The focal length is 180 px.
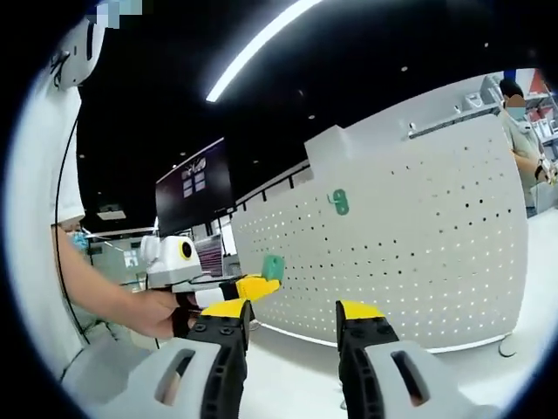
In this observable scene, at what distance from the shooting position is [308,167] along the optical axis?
3613 mm

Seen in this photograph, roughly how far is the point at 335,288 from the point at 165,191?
1.020 meters

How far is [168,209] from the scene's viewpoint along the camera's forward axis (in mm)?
871

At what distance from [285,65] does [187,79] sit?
1183mm

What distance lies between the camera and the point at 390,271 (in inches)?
10.18

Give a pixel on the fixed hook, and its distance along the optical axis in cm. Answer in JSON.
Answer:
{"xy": [337, 202], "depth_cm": 31.9}

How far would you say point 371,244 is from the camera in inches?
11.03

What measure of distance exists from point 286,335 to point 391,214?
0.417 metres

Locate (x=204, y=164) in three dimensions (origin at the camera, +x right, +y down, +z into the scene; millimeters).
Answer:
(-398, -235, 784)

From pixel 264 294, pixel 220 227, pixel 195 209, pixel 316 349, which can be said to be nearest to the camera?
pixel 264 294

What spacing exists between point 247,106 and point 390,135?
211.8cm

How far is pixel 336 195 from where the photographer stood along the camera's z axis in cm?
31.9

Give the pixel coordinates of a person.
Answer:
(521, 131)

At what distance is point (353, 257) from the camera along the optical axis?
12.00 inches

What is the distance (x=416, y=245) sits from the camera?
22.8 centimetres

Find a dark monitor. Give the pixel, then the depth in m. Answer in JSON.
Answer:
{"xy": [196, 182], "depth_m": 0.797}

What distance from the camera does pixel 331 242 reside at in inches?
13.18

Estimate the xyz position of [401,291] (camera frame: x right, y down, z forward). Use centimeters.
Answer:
(18.5, 12.7, 24.3)

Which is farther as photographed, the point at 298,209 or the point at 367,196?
the point at 298,209
